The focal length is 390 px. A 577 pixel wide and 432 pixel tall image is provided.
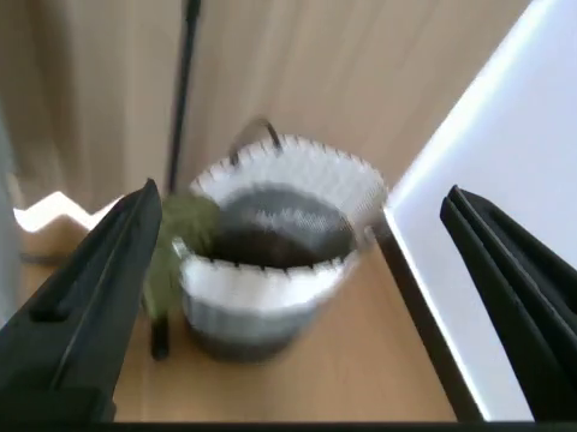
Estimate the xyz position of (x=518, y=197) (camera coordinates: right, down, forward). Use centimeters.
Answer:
(57.1, -4.6, 98.5)

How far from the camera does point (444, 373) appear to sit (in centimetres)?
107.2

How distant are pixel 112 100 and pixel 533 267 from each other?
94.4cm

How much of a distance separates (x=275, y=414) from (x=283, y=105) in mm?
759

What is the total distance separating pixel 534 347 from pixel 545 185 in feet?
3.186

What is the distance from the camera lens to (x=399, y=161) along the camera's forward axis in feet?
4.240

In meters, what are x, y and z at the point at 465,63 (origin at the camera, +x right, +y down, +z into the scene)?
(0.477, -0.412, 1.064)

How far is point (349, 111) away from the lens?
1.088m

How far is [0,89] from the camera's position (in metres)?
0.801

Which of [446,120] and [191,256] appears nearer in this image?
[191,256]

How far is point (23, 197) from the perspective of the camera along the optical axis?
1038 millimetres

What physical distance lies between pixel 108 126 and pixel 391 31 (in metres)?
0.717

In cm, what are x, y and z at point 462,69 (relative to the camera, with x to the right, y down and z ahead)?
(47.1, -40.0, 107.3)

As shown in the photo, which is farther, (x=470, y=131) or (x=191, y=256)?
(x=470, y=131)

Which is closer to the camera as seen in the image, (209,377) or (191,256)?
(191,256)

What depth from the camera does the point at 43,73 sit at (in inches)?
31.71

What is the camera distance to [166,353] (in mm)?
914

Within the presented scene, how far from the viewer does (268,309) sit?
2.393 ft

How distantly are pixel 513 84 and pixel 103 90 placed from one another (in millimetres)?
1009

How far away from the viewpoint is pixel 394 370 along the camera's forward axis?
107.6 cm

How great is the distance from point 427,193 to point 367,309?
1.344ft
